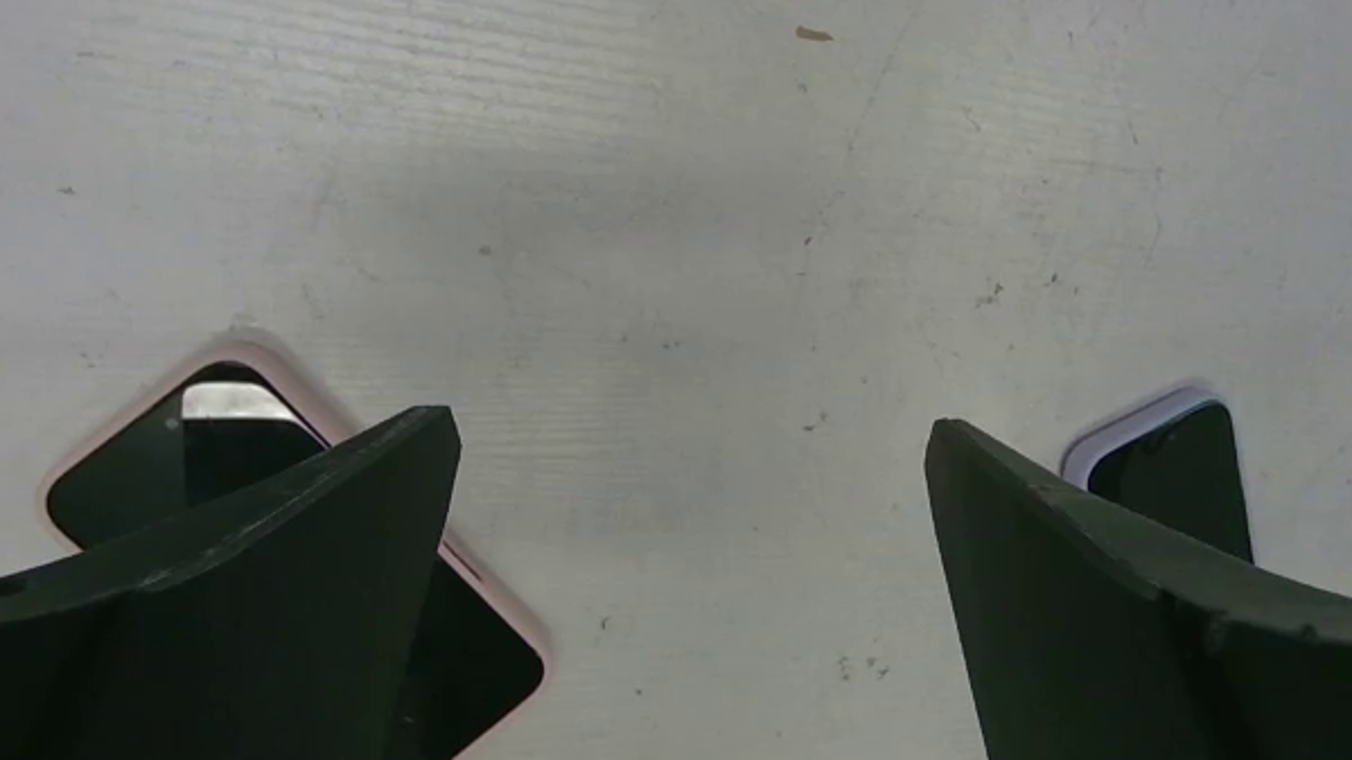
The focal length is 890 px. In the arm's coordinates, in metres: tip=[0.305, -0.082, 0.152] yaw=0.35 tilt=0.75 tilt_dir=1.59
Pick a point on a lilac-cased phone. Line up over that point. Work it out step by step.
Lilac-cased phone: at (1174, 470)
Going straight down, the gripper lands at: (580, 310)
Gap right in the image: about 0.234 m
Gap up in the image: about -0.074 m
Image right, in the arm's axes = (cos(yaw), sin(yaw)) = (cos(0.35), sin(0.35)) = (0.939, 0.343)
Image up, in the arm's axes = (-sin(yaw), cos(yaw)) = (-0.343, 0.939)
Move = gap right * image right + gap up * image up = 0.234 * (0.939, 0.343) + (-0.074) * (-0.343, 0.939) = (0.245, 0.011) m
Target = tip + move = (0.305, -0.082) + (0.245, 0.011) = (0.550, -0.071) m
Distance to move = sqrt(0.245^2 + 0.011^2) = 0.245 m
Lined up before the move (within 0.02 m)? 0.245 >= 0.02, so no
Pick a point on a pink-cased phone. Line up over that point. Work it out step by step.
Pink-cased phone: at (170, 452)
Going straight down, the gripper lands at: (580, 310)
Gap right in the image: about -0.119 m
Gap up in the image: about -0.037 m
Image right, in the arm's axes = (cos(yaw), sin(yaw)) = (cos(0.35), sin(0.35)) = (0.939, 0.343)
Image up, in the arm's axes = (-sin(yaw), cos(yaw)) = (-0.343, 0.939)
Move = gap right * image right + gap up * image up = -0.119 * (0.939, 0.343) + (-0.037) * (-0.343, 0.939) = (-0.099, -0.076) m
Target = tip + move = (0.305, -0.082) + (-0.099, -0.076) = (0.206, -0.158) m
Distance to move = sqrt((-0.099)^2 + (-0.076)^2) = 0.125 m
Lined up before the move (within 0.02 m)? 0.125 >= 0.02, so no
